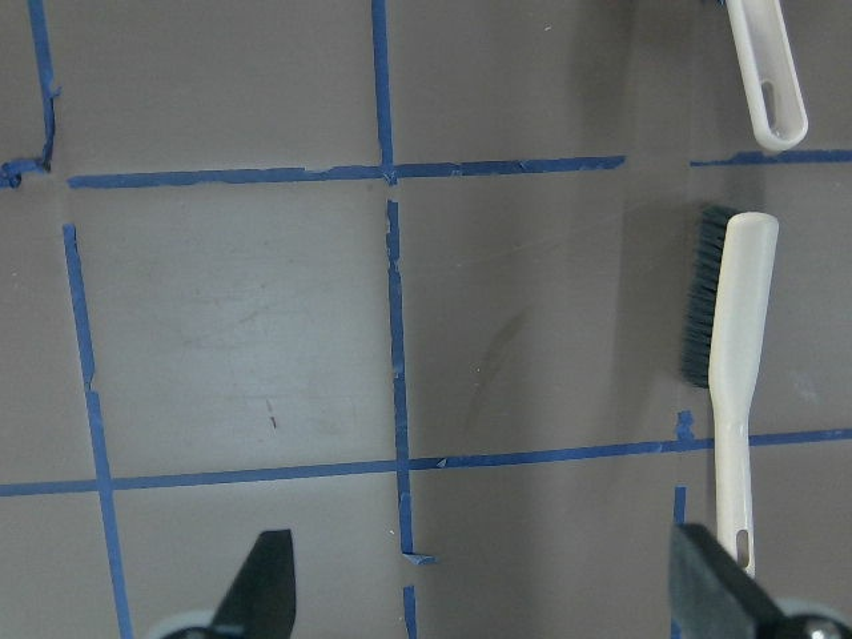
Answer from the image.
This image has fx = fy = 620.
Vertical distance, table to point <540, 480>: 0.0 centimetres
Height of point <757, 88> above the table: 8.2 centimetres
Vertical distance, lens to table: 48.3 centimetres
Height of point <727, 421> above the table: 5.8 centimetres
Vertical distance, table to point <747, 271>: 5.5 centimetres
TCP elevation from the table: 33.8 centimetres
